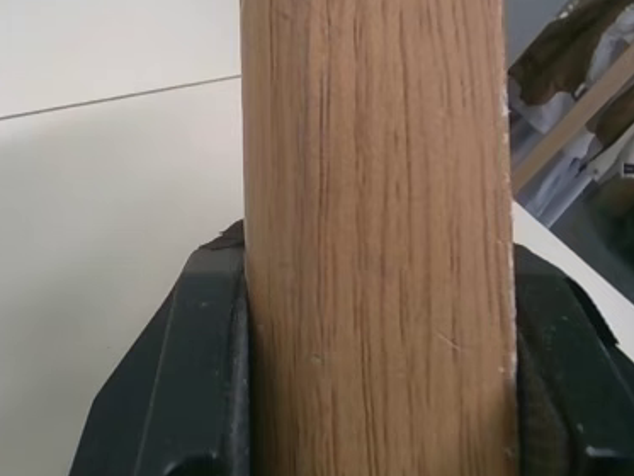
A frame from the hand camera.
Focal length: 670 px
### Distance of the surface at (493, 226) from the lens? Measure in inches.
2.8

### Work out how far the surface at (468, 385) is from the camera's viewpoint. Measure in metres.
0.069

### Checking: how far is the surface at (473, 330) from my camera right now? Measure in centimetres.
7.0

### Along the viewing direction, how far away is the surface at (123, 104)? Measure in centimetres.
36.3

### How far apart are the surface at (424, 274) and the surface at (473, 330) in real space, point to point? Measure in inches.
0.3

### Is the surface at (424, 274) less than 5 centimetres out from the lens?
No

